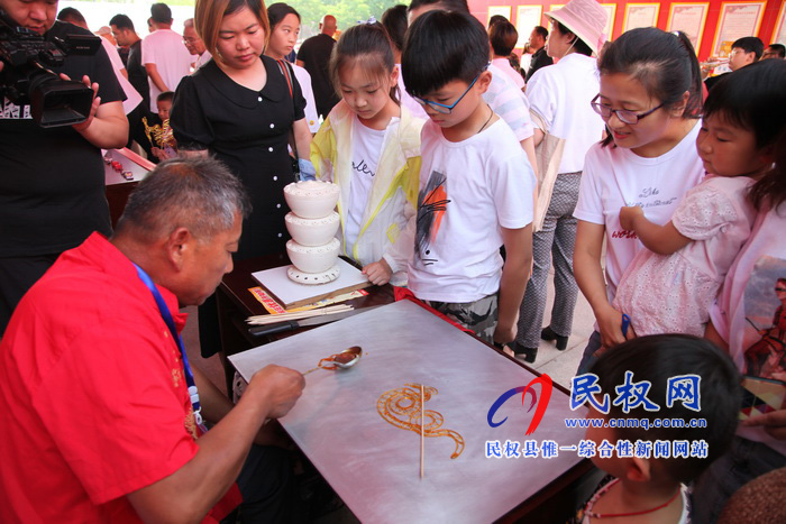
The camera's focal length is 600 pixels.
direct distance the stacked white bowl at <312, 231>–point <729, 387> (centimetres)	105
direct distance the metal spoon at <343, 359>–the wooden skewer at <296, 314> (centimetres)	28
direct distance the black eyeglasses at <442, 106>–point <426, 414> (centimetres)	69
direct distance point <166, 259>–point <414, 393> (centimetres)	52
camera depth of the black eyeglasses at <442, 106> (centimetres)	138
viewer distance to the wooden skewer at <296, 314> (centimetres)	149
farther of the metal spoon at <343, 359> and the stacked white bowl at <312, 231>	stacked white bowl
